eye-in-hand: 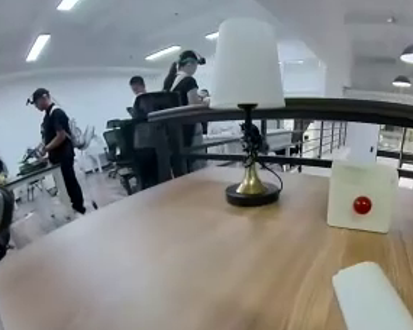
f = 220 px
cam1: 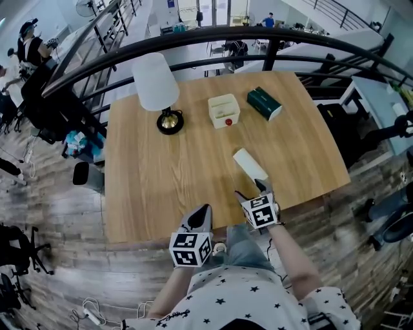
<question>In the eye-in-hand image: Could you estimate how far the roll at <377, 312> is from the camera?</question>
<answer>0.118m.</answer>
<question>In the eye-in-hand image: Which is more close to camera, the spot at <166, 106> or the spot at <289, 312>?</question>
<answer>The spot at <289, 312>.</answer>
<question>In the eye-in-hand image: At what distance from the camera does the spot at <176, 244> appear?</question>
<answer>0.365m.</answer>
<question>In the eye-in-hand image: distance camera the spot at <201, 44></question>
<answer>5.773m.</answer>
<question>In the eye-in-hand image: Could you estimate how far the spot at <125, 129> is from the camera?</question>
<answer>1.662m.</answer>
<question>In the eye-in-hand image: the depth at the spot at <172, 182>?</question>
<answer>0.803m.</answer>
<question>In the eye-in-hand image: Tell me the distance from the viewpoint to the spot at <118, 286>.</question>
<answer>0.277m.</answer>
